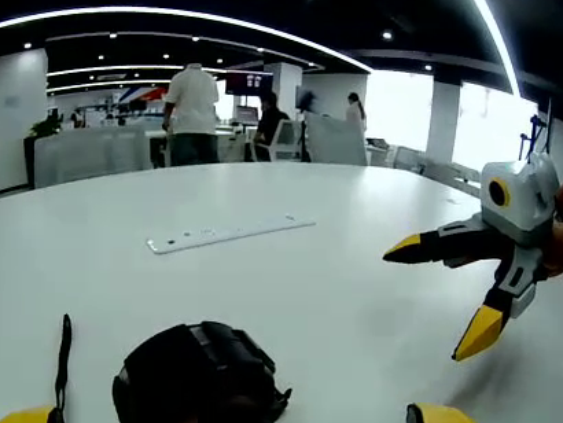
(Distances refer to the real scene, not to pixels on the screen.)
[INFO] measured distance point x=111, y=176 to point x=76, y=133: 33 cm
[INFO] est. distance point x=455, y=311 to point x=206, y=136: 291 cm
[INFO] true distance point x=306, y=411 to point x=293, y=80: 762 cm
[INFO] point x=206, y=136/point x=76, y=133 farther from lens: point x=206, y=136
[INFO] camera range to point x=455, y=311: 31 cm
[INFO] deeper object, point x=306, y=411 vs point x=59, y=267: point x=59, y=267
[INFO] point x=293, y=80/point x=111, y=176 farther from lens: point x=293, y=80
